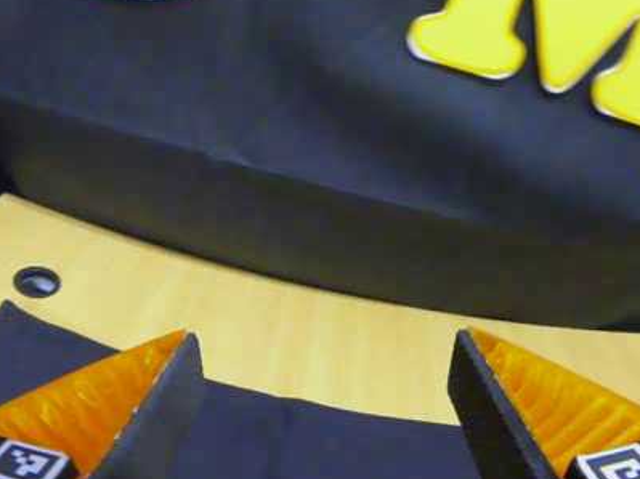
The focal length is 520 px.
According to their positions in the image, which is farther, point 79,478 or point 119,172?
point 119,172

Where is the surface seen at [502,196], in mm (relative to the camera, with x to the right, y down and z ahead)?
(197, -48, 527)

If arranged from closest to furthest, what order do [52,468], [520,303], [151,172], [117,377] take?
[52,468] < [117,377] < [151,172] < [520,303]

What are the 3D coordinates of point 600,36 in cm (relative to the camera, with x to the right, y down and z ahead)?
(27.8, -21.4, 41.1)

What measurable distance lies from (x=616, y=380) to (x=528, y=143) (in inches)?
16.65

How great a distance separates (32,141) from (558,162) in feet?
1.95

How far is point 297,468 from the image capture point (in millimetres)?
417

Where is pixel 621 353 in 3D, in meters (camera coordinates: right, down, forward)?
(0.448, 0.221, 0.673)

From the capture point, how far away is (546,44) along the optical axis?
0.42 meters

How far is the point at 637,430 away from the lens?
0.298 ft

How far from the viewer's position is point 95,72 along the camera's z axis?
46.5cm

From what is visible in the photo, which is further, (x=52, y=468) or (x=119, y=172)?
(x=119, y=172)

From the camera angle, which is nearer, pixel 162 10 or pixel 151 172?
pixel 162 10

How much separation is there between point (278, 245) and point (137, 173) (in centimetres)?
18.8

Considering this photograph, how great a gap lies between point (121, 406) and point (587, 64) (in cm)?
50.5

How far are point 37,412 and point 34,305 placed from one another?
17.57 inches

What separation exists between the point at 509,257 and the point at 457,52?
29.3 centimetres

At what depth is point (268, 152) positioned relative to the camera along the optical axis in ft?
1.68

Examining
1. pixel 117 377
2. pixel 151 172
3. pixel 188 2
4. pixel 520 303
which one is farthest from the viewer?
pixel 520 303

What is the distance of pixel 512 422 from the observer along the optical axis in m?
0.10

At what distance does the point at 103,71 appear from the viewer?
46.4 cm

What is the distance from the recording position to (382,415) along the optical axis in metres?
0.50

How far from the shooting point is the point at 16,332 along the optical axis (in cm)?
43.6
